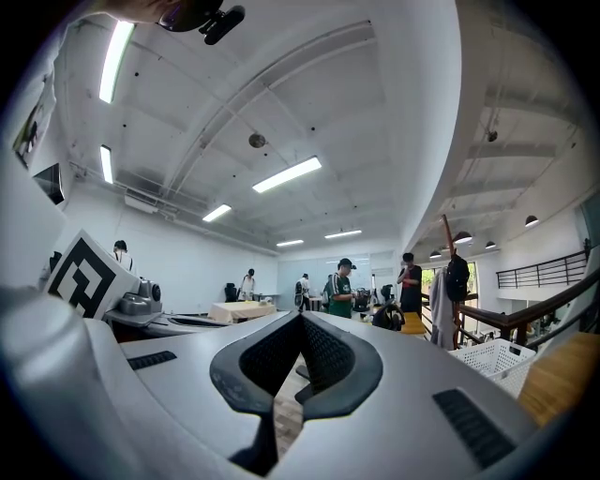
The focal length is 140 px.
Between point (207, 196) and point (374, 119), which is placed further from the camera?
point (207, 196)

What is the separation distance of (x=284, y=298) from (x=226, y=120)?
5.561 meters

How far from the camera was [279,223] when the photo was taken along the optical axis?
5.282m

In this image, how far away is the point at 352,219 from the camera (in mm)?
4720

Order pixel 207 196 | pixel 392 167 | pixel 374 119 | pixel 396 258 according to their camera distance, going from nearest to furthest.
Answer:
1. pixel 374 119
2. pixel 392 167
3. pixel 207 196
4. pixel 396 258

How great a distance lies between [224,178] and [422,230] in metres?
4.209

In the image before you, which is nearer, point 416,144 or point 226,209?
point 416,144

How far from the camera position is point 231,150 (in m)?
2.148

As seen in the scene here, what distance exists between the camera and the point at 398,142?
5.790 ft

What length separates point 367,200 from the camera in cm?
382.5

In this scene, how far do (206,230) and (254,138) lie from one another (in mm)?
3238

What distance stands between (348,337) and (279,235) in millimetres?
6189

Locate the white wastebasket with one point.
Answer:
(494, 356)

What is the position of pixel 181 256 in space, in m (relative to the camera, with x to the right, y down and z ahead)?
(-3.450, 0.426, 3.228)

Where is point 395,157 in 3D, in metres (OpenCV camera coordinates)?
(1.779, -1.628, 2.235)

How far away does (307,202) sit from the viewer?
4.011 meters

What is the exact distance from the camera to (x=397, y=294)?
3930 millimetres

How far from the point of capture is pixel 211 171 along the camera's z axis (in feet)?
8.344
